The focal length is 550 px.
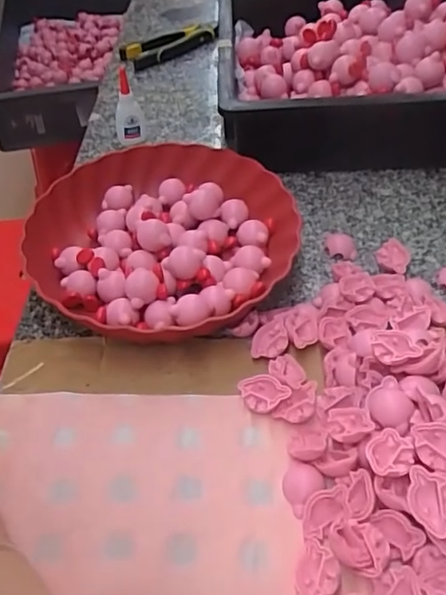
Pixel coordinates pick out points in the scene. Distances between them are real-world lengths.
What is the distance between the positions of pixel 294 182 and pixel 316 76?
0.402 feet

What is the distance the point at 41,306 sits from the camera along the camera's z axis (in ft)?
1.581

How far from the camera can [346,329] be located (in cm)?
44.6

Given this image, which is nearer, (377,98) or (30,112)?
(377,98)

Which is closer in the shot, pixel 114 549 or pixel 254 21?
pixel 114 549

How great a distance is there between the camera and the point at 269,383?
40.8 centimetres

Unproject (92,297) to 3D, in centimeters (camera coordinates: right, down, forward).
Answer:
(-11.1, 0.0, 46.4)

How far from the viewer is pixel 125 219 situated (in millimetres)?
513

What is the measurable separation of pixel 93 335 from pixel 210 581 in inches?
8.28

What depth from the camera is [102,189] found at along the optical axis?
534mm

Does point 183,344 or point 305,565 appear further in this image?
point 183,344

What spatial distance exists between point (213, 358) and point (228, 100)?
0.250 m

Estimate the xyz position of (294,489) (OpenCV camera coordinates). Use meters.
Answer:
(0.046, 0.126, 0.366)

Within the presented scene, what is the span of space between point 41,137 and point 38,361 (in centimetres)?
69.2

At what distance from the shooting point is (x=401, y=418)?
0.369m

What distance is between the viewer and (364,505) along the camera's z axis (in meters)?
0.351

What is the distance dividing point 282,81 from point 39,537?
0.514 meters

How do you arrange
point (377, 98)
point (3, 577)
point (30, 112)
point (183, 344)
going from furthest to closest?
1. point (30, 112)
2. point (377, 98)
3. point (183, 344)
4. point (3, 577)

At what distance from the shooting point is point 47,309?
1.572 ft

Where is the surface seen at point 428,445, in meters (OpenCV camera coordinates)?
(0.125, 0.090, 0.342)

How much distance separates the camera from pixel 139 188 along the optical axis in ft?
1.815

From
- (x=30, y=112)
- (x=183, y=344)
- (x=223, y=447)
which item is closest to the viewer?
(x=223, y=447)

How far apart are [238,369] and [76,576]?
181 mm
